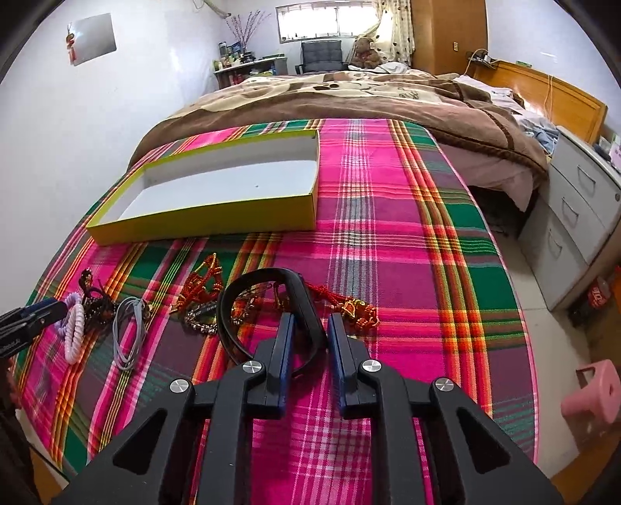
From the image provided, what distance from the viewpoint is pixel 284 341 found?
0.306ft

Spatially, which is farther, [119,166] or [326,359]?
[119,166]

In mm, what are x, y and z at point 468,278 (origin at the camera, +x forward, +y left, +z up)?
(141, -112, -12)

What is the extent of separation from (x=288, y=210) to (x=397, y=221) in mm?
88

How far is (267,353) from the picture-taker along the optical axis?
86mm

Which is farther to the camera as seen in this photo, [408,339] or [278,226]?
[278,226]

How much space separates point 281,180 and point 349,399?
8.70 inches

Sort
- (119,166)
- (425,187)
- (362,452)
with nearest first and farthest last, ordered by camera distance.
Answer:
(362,452) → (425,187) → (119,166)

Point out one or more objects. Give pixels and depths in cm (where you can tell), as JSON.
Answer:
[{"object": "brown blanket", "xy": [349, 101], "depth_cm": 69.4}, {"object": "black headband", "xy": [248, 283], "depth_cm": 13.4}, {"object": "pink stool", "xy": [594, 392]}]

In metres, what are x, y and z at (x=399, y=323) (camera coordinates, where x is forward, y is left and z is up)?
(0.129, -0.053, -0.036)

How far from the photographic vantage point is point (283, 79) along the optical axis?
1266 millimetres

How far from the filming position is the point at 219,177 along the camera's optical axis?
0.877ft

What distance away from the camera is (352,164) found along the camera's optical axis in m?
0.25

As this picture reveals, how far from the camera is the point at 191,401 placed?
0.06 m

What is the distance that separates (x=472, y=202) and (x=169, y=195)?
1.147ft

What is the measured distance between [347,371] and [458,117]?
864 mm

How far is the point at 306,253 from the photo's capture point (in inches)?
6.77

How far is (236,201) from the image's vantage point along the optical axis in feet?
0.55
